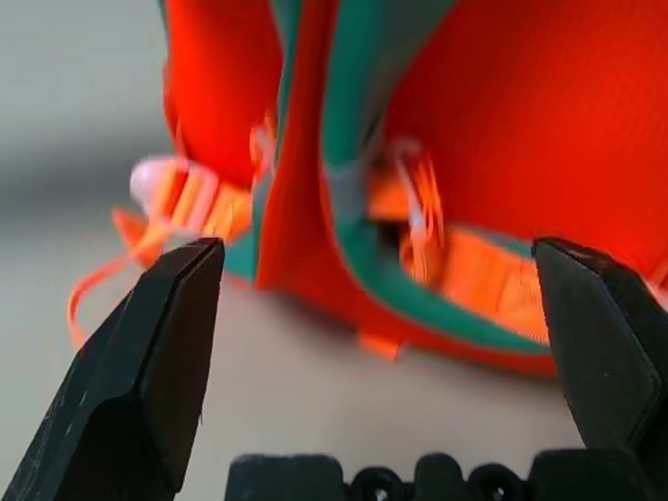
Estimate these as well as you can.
Camera distance of the spot at (160, 350), in mm? Just the number.
85
Is the backpack seen at (549, 102) at less than 90 millimeters from the camera? (Y/N)
N
What's the distance from my viewpoint to the spot at (302, 238), in mm? Just the number.
192
Tell me: the spot at (594, 492) or the spot at (474, 208), which is nearer the camera?
spot at (594, 492)
Which is at a greater distance from the camera, the spot at (125, 455) or the spot at (551, 137)?
spot at (551, 137)
Please tell me the depth of the spot at (402, 73) as seen from the camera. (Unit: mm) Just the number.
161
Please estimate how far the backpack seen at (549, 102) lies from the spot at (160, 350). (Unit: mm) Just the number.
135
